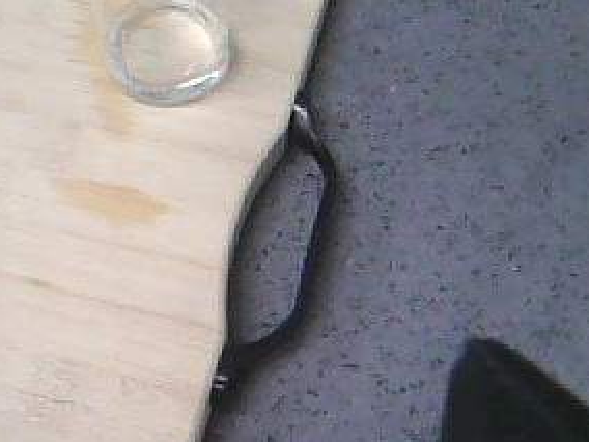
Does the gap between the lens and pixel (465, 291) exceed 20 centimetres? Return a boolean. True
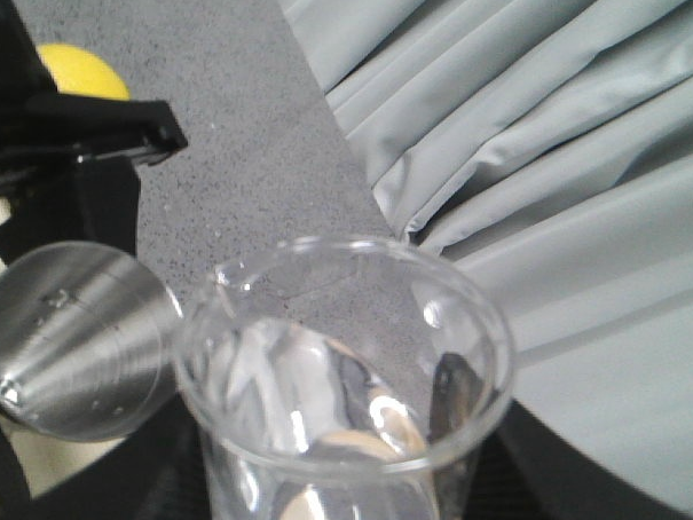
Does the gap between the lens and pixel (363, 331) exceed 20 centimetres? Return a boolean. False
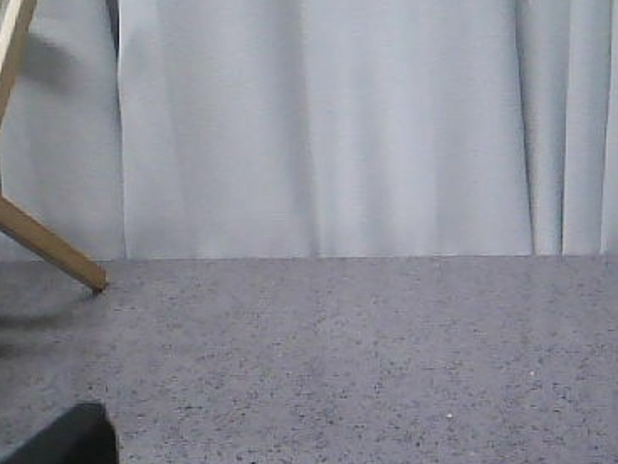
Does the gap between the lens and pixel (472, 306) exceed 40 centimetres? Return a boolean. True
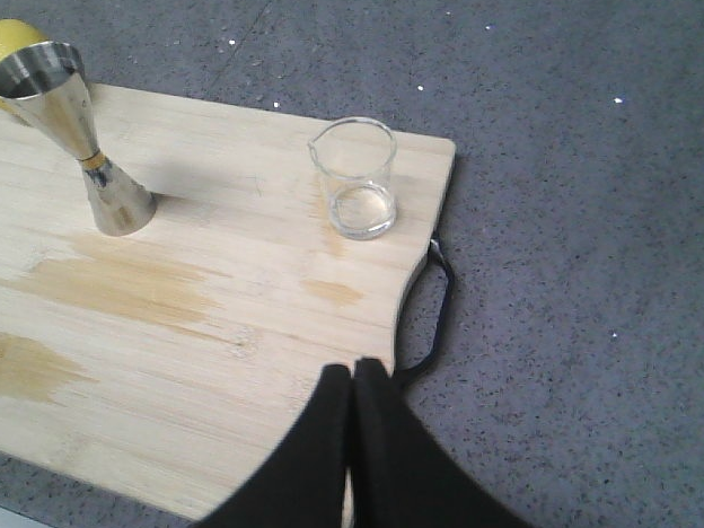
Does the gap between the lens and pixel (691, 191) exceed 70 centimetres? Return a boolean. False
